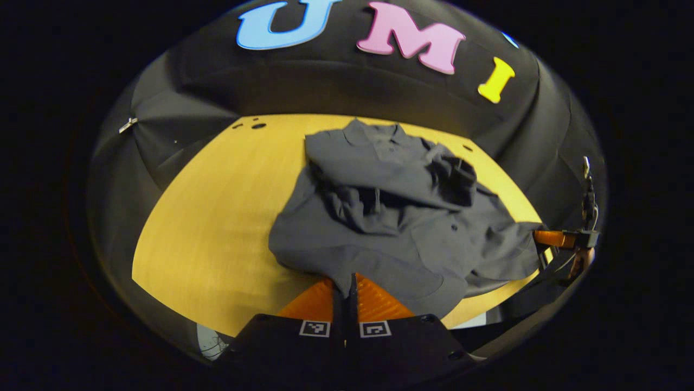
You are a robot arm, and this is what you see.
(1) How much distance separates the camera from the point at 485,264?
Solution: Its depth is about 199 millimeters.
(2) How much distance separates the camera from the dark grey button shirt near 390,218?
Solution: Its depth is about 257 millimeters.
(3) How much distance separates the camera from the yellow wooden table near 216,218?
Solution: Its depth is about 227 millimeters.
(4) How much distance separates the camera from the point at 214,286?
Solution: Its depth is about 148 millimeters.
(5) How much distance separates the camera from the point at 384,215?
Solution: Its depth is about 255 millimeters.
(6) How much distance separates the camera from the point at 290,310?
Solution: Its depth is about 81 millimeters.
